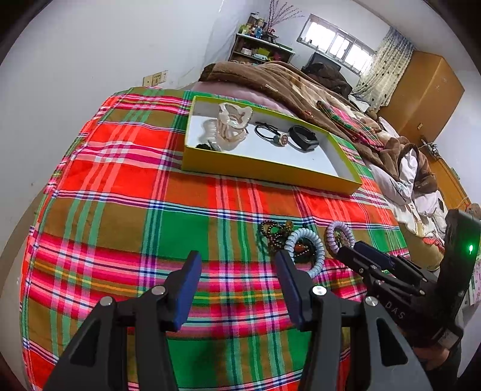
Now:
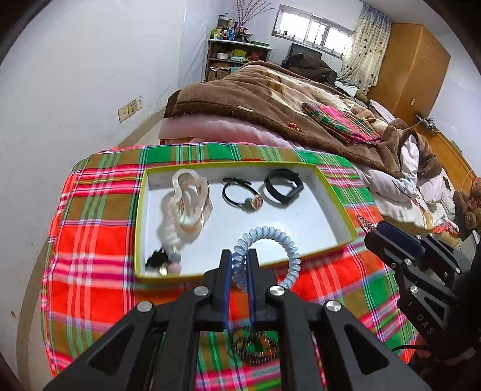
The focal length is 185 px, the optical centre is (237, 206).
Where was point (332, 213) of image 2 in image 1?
[340, 168]
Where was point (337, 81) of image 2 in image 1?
[350, 95]
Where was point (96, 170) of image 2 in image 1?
[141, 96]
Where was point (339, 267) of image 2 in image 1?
[347, 205]
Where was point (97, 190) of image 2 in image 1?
[141, 106]
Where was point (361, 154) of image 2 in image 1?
[364, 150]
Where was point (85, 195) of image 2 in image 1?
[128, 108]
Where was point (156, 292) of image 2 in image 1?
[192, 176]
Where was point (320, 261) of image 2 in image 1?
[332, 195]
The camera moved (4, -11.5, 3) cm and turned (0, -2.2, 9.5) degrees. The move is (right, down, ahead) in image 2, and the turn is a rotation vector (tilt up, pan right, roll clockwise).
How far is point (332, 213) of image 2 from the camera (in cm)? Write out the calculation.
Same point in image 1: (340, 168)
Lens distortion: too large to triangulate
Depth ≈ 26.9 cm
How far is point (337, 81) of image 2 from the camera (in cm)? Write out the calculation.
Same point in image 1: (350, 95)
Lens distortion: too large to triangulate
Depth ≈ 174.8 cm
